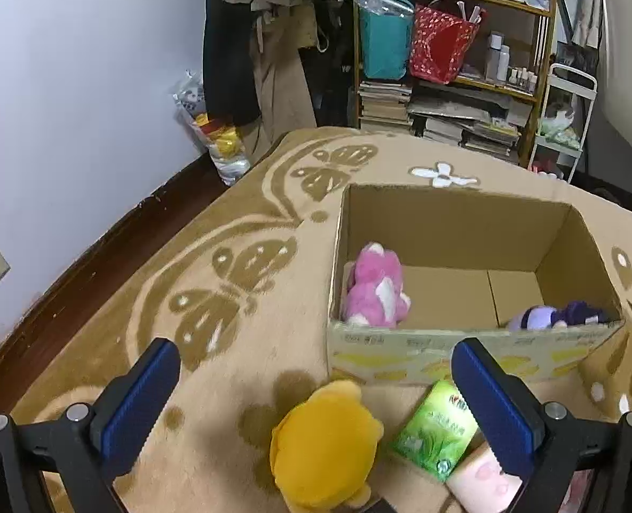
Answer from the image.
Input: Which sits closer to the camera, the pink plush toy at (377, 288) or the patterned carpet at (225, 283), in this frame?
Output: The pink plush toy, it seems.
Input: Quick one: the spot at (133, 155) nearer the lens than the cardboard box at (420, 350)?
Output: No.
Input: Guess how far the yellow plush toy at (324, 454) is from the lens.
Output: Roughly 0.192 meters from the viewpoint.
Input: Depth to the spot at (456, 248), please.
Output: It's 0.328 meters away.
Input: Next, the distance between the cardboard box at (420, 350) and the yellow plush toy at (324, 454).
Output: Best guess: 0.096 meters.
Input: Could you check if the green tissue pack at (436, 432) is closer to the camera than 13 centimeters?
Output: No.
